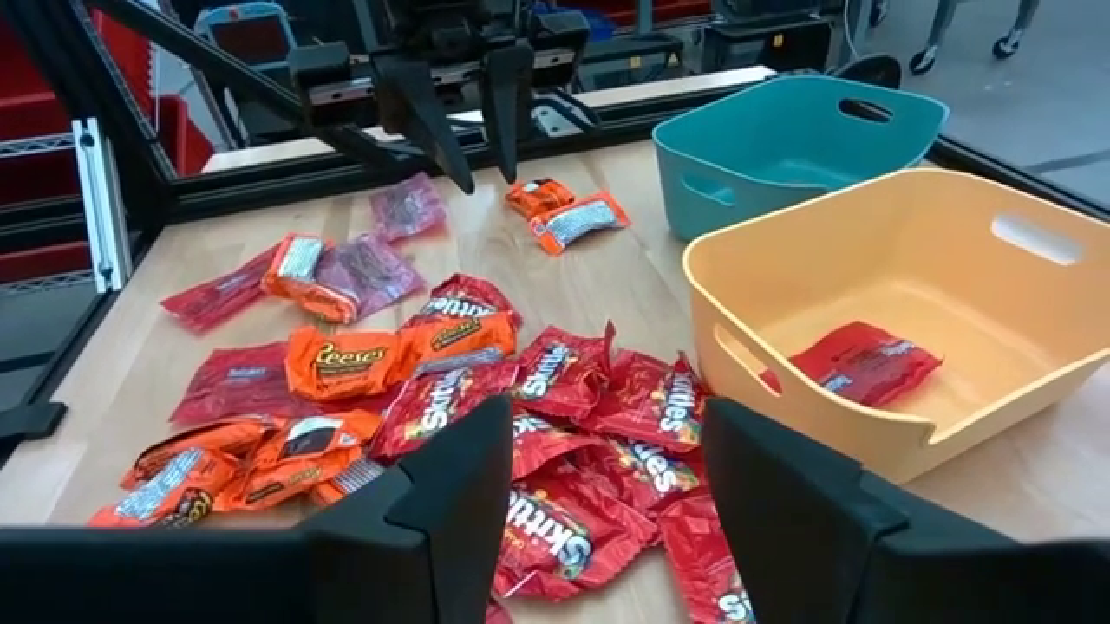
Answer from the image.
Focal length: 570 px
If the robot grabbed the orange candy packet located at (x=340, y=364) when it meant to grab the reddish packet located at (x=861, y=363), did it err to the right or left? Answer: Left
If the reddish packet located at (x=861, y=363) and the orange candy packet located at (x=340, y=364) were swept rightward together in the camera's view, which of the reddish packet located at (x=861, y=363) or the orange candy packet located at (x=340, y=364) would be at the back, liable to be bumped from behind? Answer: The orange candy packet
